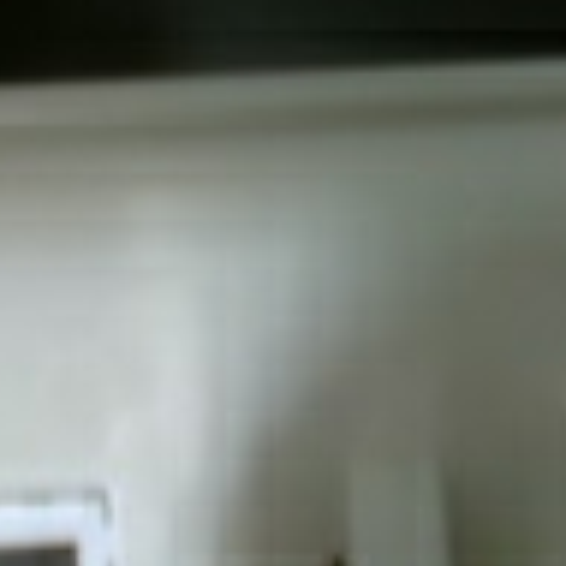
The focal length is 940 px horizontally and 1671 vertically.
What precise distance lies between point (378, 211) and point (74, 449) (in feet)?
0.090

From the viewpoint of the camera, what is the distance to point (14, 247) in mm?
74

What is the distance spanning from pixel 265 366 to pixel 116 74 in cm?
7.1

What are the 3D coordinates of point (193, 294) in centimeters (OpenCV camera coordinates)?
(-0.7, 0.1, 7.5)

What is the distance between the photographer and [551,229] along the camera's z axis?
0.238ft

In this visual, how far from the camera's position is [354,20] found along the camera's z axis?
135mm

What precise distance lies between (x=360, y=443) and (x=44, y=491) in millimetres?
26

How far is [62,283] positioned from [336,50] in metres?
0.069

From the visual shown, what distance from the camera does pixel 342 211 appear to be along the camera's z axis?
7.3 centimetres

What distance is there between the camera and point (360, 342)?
0.075m

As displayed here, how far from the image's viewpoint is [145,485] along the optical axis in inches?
3.12

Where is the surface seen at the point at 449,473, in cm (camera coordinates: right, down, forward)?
(1.4, 0.9, 7.8)

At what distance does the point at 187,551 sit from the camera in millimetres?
81

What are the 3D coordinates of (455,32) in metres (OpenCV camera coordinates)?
(0.025, -0.020, 0.134)

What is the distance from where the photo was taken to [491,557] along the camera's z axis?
80 millimetres

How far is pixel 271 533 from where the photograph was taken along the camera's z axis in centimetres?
8.0
